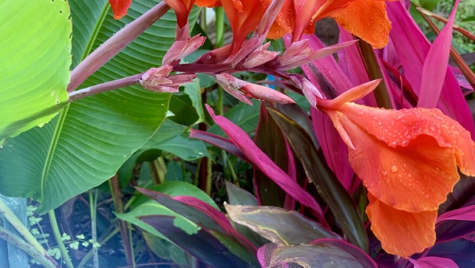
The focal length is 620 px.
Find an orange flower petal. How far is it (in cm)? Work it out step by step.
Position in the image: (417, 126)
Edges: (344, 106), (474, 148)
Size in pixels = √((474 - 344)² + (148 - 106)²) = 137 px
Actual size ≈ 7.7 cm
Distance from the camera = focal length · actual size / size in pixels = 620 · 7.7 / 137 = 34.8 cm
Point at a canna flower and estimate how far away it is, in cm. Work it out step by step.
Position in the image: (402, 166)
Edges: (364, 84), (434, 242)
Size in pixels = √((434 - 364)² + (242 - 84)²) = 173 px
Actual size ≈ 9.8 cm
Distance from the camera = focal length · actual size / size in pixels = 620 · 9.8 / 173 = 35.1 cm
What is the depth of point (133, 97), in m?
0.497
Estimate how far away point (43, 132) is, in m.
0.474
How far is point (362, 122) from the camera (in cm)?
36.2
